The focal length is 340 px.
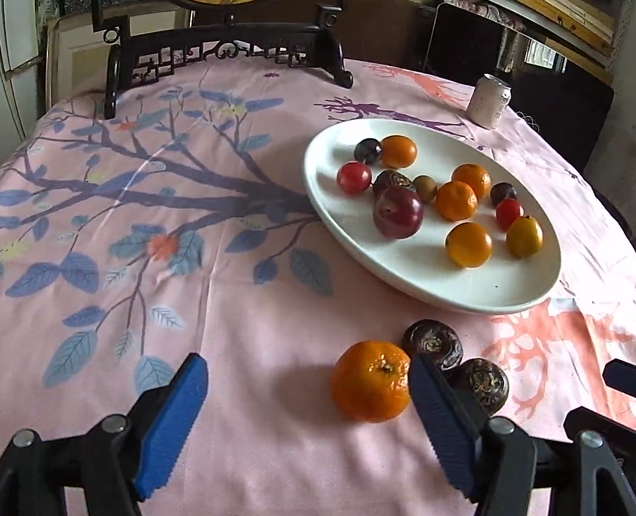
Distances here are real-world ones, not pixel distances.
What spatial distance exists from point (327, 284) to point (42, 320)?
0.670 feet

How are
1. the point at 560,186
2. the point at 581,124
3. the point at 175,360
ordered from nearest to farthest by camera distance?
1. the point at 175,360
2. the point at 560,186
3. the point at 581,124

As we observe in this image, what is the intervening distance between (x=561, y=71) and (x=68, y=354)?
2.513 metres

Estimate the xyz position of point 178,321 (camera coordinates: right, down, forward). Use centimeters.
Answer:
(-8.6, 3.9, 19.4)

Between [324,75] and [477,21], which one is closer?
[324,75]

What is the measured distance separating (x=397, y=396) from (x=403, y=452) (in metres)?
0.040

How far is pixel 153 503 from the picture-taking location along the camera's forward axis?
121mm

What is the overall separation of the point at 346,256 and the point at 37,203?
29.7cm

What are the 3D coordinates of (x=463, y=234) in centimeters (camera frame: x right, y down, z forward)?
(11.1, -1.8, 24.2)

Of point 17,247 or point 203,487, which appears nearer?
point 203,487

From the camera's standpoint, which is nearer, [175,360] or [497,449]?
[497,449]

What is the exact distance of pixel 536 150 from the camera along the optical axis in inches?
19.30

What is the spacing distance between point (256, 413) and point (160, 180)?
0.225 m

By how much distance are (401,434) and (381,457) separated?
0.019 m

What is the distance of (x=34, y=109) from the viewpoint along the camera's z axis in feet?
3.111

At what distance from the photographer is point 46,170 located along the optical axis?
0.911ft

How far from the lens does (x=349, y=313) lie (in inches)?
8.72

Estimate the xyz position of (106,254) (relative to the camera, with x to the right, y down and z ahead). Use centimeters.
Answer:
(-15.7, -0.4, 21.8)

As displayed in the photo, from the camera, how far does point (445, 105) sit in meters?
0.542

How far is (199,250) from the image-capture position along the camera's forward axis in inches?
9.24

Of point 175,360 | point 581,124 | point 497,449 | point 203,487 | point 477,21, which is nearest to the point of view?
point 497,449

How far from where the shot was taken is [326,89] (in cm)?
48.3

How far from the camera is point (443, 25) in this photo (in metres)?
0.938
